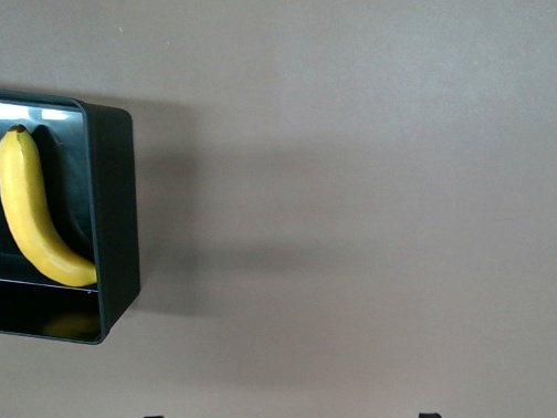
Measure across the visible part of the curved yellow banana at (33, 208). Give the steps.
True size ≈ 16.9 cm
Edges: (0, 140), (70, 285)
Apparent size = √((70 − 0)² + (285 − 140)²) = 161 px
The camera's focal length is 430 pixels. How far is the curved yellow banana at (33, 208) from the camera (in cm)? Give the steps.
Depth = focal length × true size / apparent size = 430 × 16.9 / 161 = 45.1 cm
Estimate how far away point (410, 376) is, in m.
0.548
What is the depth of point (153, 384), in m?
0.580
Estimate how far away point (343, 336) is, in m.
0.535
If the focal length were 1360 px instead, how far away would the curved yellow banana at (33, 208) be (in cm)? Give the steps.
Depth = focal length × true size / apparent size = 1360 × 16.9 / 161 = 142.8 cm
